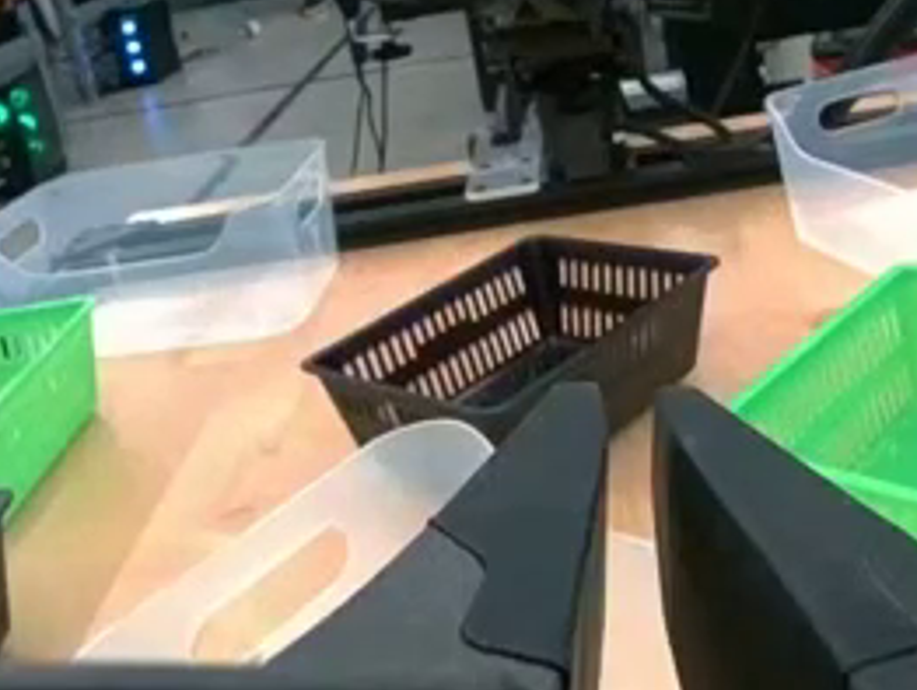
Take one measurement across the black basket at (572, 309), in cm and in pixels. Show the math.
Real size ≈ 17.2 cm
Opposite edges: (306, 370), (701, 314)
Size in the image = sqrt((701 - 306)^2 + (370 - 314)^2) = 399 px
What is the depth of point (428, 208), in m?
0.768
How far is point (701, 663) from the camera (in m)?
0.087
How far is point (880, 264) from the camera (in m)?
0.575
